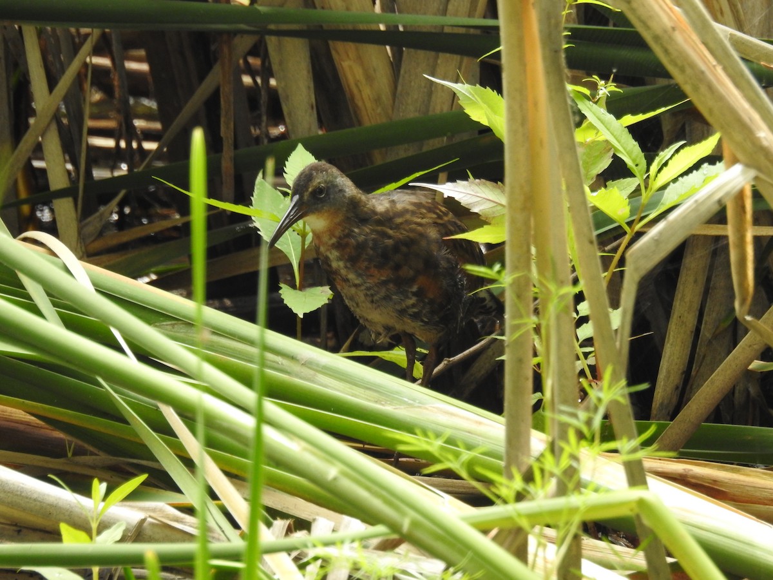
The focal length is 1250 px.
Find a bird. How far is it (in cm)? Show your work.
Pixel: (389, 258)
Opposite edges: (299, 173), (461, 327)
Span in pixels = sqrt((461 - 299)^2 + (327 - 173)^2) = 224 px
Physical span ≈ 14.2 cm
Depth = focal length * physical span / span in pixels = 1250 * 14.2 / 224 = 79.2 cm
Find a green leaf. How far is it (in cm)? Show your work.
Pixel: (273, 219)
Opposite edges: (256, 179), (297, 280)
Span in pixels = sqrt((297 - 256)^2 + (280 - 179)^2) = 109 px
Physical span ≈ 5.9 cm
Depth = focal length * physical span / span in pixels = 1250 * 5.9 / 109 = 67.7 cm
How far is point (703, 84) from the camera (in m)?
0.44
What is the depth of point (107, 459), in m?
0.58
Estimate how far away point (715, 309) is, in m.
0.76
